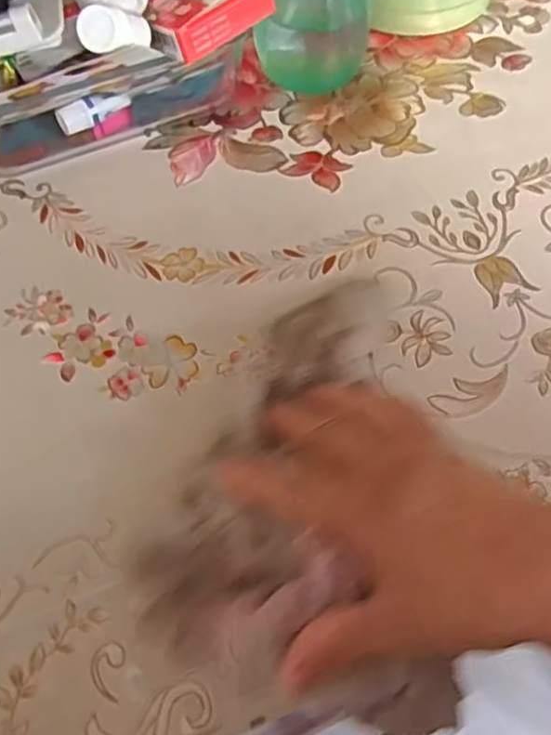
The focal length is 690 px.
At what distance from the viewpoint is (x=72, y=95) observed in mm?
421

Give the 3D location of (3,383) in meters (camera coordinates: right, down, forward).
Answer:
(-0.152, 0.009, 0.389)

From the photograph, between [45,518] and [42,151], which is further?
[42,151]

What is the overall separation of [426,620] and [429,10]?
1.522 ft

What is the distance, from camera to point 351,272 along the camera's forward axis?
0.420 m

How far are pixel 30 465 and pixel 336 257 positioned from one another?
0.214m

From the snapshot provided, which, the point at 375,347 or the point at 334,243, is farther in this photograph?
the point at 334,243

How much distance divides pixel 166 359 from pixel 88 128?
0.172 meters

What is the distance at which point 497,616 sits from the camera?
0.270m

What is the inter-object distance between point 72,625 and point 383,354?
21.1 centimetres

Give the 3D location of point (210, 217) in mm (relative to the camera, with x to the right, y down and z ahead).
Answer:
(-42, -97, 446)

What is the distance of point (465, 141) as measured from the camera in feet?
1.556

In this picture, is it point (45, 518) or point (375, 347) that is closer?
point (45, 518)

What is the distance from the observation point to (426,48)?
1.720 ft

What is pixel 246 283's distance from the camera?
0.419 m

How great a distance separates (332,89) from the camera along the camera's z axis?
501 millimetres

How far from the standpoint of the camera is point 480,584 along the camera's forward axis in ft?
0.890

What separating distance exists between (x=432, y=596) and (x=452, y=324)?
0.585 feet

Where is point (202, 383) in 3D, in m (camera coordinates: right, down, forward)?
(-0.041, 0.009, 0.387)

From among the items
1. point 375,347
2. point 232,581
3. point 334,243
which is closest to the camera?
point 232,581

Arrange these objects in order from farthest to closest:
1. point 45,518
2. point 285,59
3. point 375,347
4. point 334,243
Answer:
point 285,59 → point 334,243 → point 375,347 → point 45,518

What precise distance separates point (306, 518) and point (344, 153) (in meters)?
0.272

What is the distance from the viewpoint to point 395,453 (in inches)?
12.08
